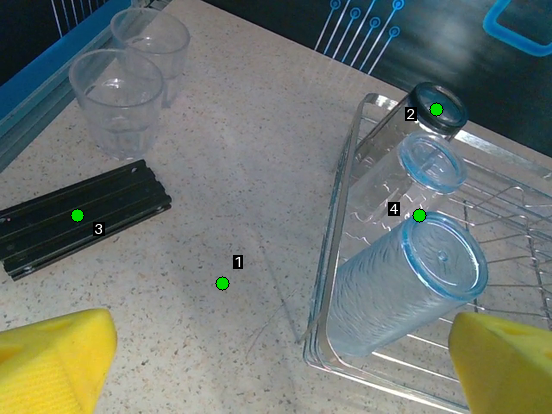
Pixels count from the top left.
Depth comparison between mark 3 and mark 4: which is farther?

Mark 3

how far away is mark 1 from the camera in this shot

33.8 cm

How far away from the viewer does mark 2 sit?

31.5 cm

